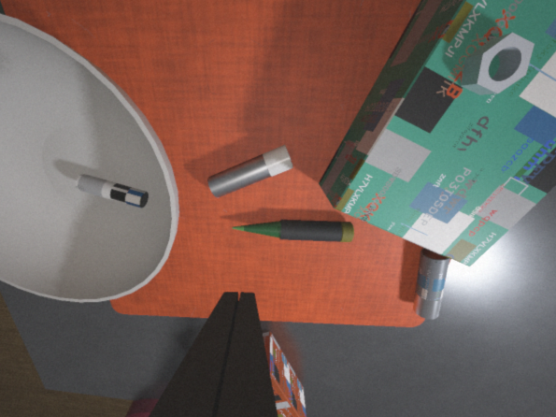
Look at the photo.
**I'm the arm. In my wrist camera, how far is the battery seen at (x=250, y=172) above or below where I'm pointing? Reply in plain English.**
Jog 2.0 cm up.

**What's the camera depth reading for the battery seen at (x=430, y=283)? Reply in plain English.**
It's roughly 20.3 cm from the lens.

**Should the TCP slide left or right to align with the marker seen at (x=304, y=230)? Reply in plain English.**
That's right.

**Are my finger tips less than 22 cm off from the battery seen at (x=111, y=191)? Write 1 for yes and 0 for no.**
1

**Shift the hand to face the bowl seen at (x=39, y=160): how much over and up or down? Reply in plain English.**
Jog 17.8 cm left and 2.4 cm up.

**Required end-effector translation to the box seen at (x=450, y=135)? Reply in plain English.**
Go 10.4 cm right, 5.0 cm up and 6.7 cm forward.

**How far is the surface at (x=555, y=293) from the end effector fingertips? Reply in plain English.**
Looks like 33.4 cm.

